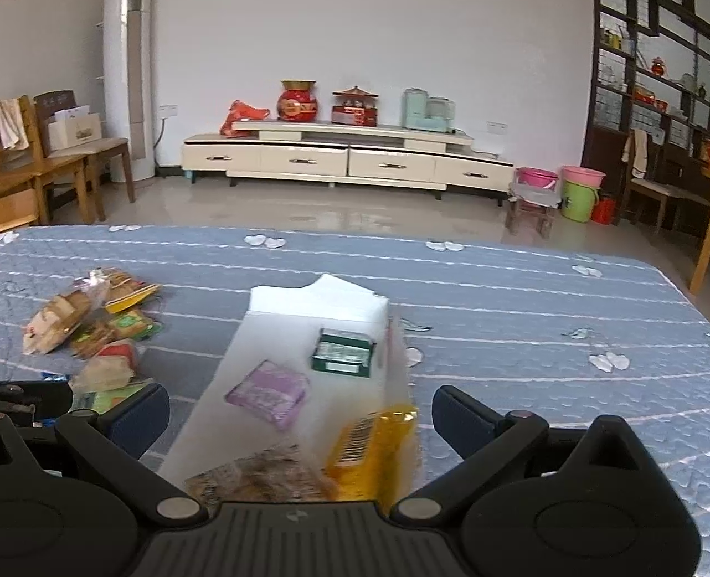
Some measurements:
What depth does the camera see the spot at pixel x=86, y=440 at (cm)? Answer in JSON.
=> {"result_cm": 7}
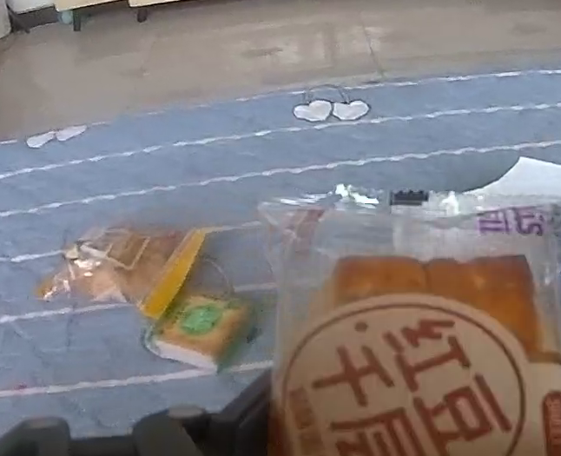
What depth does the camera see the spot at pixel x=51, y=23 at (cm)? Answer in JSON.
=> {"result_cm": 273}
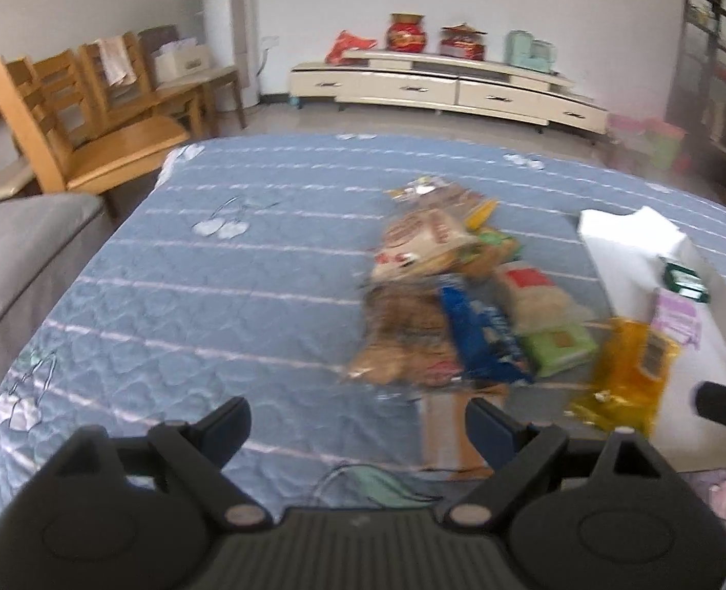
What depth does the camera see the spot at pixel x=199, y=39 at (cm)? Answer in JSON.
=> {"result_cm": 205}
